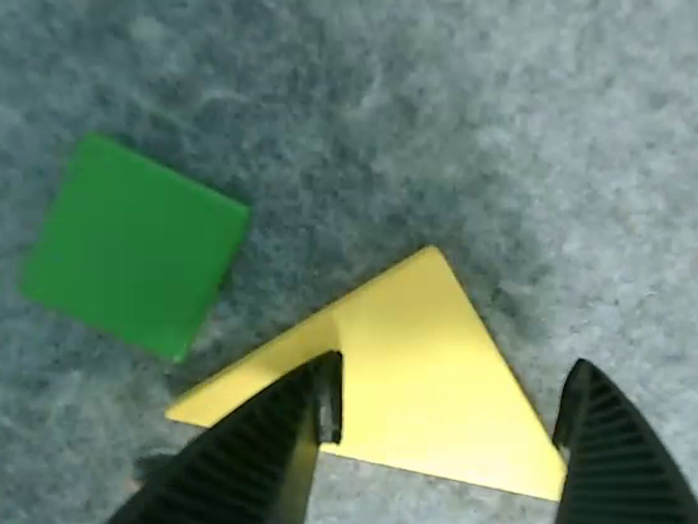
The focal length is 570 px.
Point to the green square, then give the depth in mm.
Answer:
(134,263), 118 mm

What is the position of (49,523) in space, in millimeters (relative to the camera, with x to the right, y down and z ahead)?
(-69, 60, 135)

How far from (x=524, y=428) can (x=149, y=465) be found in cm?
8.5

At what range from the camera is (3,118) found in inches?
4.82

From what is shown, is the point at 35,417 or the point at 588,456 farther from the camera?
the point at 35,417

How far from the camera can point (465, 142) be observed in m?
0.125

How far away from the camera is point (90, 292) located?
118 millimetres

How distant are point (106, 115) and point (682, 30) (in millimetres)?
126

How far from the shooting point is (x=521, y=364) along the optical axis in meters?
0.132

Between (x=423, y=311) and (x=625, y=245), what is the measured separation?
5.1cm

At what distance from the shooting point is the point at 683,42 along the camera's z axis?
0.123 metres

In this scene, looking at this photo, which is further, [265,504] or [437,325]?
[437,325]

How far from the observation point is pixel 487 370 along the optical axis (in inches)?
4.80

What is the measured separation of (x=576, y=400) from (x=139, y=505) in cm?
7.7

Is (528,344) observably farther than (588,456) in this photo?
Yes

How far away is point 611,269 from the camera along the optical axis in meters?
0.129

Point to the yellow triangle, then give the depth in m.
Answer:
(391, 376), 0.123 m

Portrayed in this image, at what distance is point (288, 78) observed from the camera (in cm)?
12.2

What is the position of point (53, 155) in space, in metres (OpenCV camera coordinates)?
(-0.062, -0.022, 0.124)
